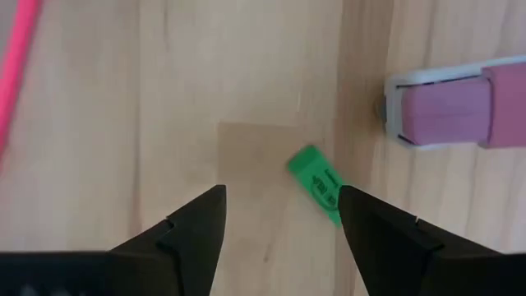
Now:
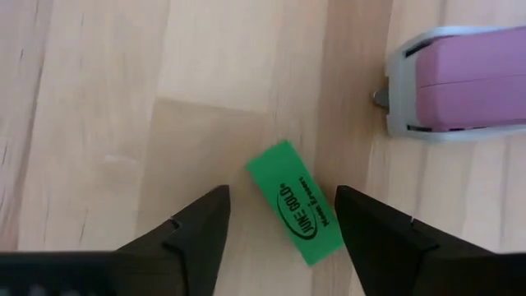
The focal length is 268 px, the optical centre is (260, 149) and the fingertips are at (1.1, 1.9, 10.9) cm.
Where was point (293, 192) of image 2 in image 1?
[322, 180]
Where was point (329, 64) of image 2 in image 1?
[343, 85]
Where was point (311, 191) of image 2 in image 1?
[334, 179]
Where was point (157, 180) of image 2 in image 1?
[226, 176]
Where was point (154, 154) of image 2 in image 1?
[221, 159]
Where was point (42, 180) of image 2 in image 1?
[150, 181]
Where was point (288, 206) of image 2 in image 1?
[320, 191]
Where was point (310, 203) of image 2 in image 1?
[334, 187]
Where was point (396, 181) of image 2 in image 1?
[393, 170]
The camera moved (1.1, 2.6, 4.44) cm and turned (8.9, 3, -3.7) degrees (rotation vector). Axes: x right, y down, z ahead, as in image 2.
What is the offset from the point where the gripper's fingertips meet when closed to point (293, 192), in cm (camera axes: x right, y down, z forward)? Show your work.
In image 1: (322, 180)
Lens distortion: small
Corrected for the turn = (322, 180) rotated by (-8.9, -3, 3.7) degrees = (306, 226)
Parallax in y = 226 − 192 = 34 px
Pixels from centre = 226 − 149 = 77 px
Depth = (focal length × move down − pixels from centre × move ahead) / parallax = (268 × 2.6 − 77 × 4.44) / 34 = (696.8 − 341.88) / 34 = 354.92 / 34 = 10.4 cm
Right of the camera = (x − centre x) × depth / focal length = (293 − 260) × 10.4 / 268 = 1.3 cm
Down from the camera = (y − centre y) × depth / focal length = (192 − 149) × 10.4 / 268 = 1.7 cm
From the fingertips = (right, down, depth) − fingertips = (1.3, 1.7, 10.4) − (1.1, 1.9, 10.9) = (0.2, -0.2, -0.5) cm
Would closing now pinch that exact spot? yes
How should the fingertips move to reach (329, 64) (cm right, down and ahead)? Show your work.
In image 1: (343, 85)
Lens distortion: small
Corrected for the turn = (343, 85) rotated by (-8.9, -3, 3.7) degrees = (329, 133)
Parallax in y = 133 − 64 = 69 px
Pixels from centre = 133 − 149 = -16 px
Depth = (focal length × move down − pixels from centre × move ahead) / parallax = (268 × 2.6 − (-16) × 4.44) / 69 = (696.8 − (-71.04)) / 69 = 767.84 / 69 = 11.1 cm
Right of the camera = (x − centre x) × depth / focal length = (329 − 260) × 11.1 / 268 = 2.9 cm
Down from the camera = (y − centre y) × depth / focal length = (64 − 149) × 11.1 / 268 = -3.5 cm
From the fingertips = (right, down, depth) − fingertips = (2.9, -3.5, 11.1) − (1.1, 1.9, 10.9) = (1.8, -5.4, 0.2) cm
Would closing now pinch that exact spot? no
